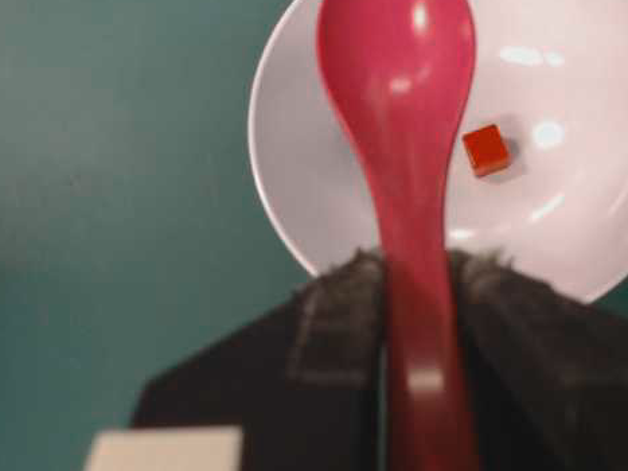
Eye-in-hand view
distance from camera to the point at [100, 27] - 40.5 centimeters
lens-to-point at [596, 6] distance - 31.5 centimeters
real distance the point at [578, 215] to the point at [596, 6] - 7.7 centimeters
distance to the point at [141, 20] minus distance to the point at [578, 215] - 8.1 centimeters
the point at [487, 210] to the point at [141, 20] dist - 18.2 centimeters
